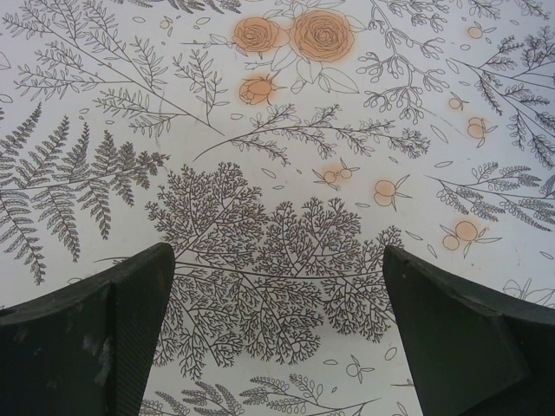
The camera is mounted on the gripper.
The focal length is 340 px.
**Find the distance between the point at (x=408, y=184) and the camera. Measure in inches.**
7.3 in

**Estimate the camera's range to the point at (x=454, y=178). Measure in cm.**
18.7 cm

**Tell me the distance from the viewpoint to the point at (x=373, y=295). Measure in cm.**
17.0 cm

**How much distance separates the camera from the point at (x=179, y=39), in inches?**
8.2 in

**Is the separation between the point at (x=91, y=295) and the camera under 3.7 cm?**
nope

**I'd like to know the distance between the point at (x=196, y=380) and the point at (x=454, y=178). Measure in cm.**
17.0 cm

